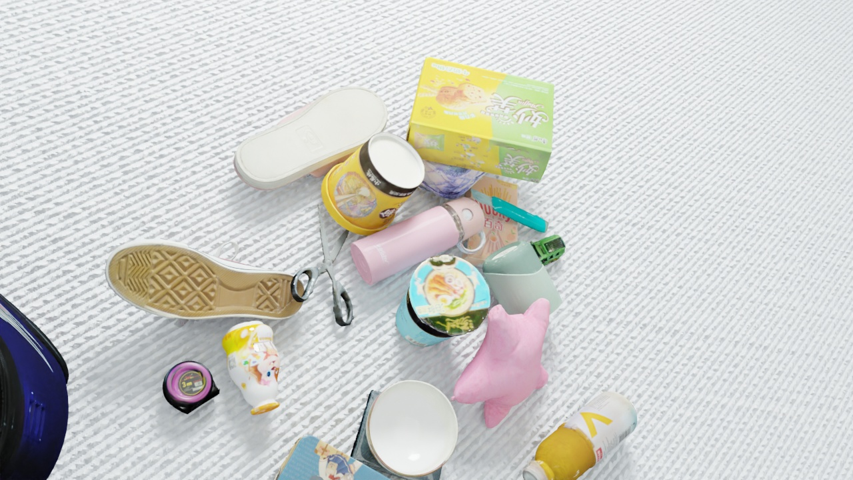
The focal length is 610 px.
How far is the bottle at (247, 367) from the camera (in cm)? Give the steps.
Edges: (243, 322), (266, 412)
Physical size across the view ≈ 11.4 cm
Size in pixels = √((266 − 243)² + (412 − 322)²) = 93 px
Distance = focal length × physical size / size in pixels = 610 × 11.4 / 93 = 74.8 cm
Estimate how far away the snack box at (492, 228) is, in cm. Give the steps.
Edges: (491, 176), (479, 266)
Physical size across the view ≈ 14.5 cm
Size in pixels = √((491 − 479)² + (266 − 176)²) = 91 px
Distance = focal length × physical size / size in pixels = 610 × 14.5 / 91 = 97.2 cm
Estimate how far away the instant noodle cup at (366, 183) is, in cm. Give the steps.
Edges: (334, 219), (412, 146)
Physical size across the view ≈ 15.3 cm
Size in pixels = √((412 − 334)² + (219 − 146)²) = 107 px
Distance = focal length × physical size / size in pixels = 610 × 15.3 / 107 = 87.2 cm
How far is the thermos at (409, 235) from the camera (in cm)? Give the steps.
Edges: (355, 267), (482, 209)
Physical size across the view ≈ 20.3 cm
Size in pixels = √((482 − 355)² + (267 − 209)²) = 140 px
Distance = focal length × physical size / size in pixels = 610 × 20.3 / 140 = 88.5 cm
